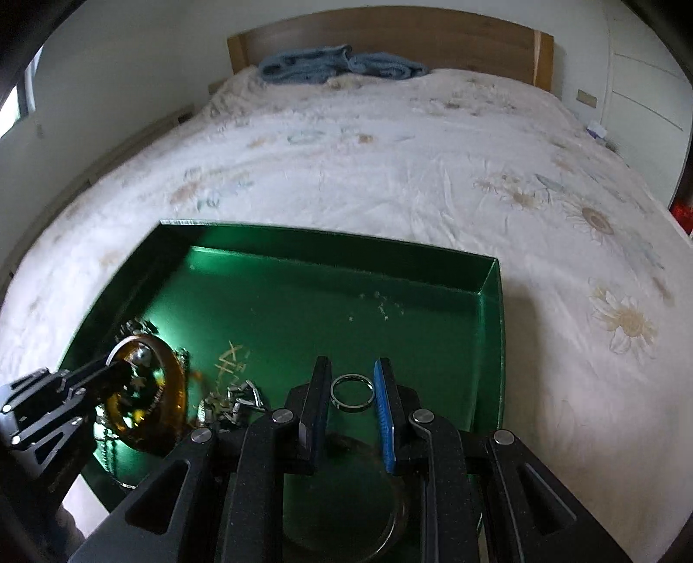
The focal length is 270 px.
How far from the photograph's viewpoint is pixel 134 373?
0.429 ft

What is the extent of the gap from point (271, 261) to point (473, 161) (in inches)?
11.45

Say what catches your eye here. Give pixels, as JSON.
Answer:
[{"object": "silver ring", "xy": [352, 391]}]

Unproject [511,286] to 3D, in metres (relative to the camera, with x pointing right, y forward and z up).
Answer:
(0.112, 0.166, 0.006)

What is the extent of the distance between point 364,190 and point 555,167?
1.119 feet

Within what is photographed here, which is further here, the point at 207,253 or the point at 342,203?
the point at 342,203

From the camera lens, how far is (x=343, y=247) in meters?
0.176

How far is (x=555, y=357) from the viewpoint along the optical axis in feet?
0.417

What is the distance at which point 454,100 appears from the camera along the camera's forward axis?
64.6 cm

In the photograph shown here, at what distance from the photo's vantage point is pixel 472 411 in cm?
12.0

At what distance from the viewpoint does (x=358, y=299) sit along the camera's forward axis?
17.3 centimetres

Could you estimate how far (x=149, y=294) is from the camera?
19.3 centimetres

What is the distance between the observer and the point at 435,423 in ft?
0.235

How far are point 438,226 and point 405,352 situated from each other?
0.388 ft

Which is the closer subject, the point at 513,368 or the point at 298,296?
the point at 513,368

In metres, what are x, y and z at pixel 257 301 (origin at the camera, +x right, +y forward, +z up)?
(-0.067, 0.178, -0.005)

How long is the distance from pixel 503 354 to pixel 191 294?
0.713 ft

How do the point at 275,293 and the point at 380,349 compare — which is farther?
the point at 275,293
